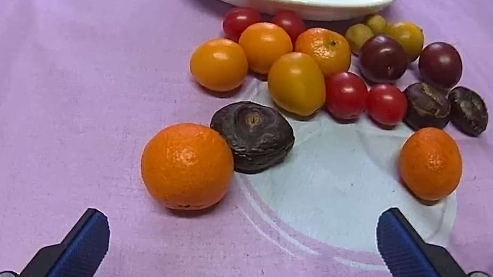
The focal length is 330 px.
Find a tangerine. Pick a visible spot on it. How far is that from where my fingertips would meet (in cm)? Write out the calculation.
Where the fingertips would meet: pixel (241, 206), depth: about 13.1 cm
Tangerine: pixel (187, 166), depth: about 14.2 cm
Ahead = object depth - fingertip depth = 14.2 - 13.1 = 1.1 cm
Right of the fingertips: about -2.3 cm
Down from the fingertips: about -1.5 cm
Total distance = sqrt(ahead^2 + right^2 + down^2) = sqrt(1.1^2 + (-2.3)^2 + (-1.5)^2) = 3.0 cm
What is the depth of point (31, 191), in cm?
16.0
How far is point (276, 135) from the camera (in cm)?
17.7
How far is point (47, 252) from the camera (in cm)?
7.7
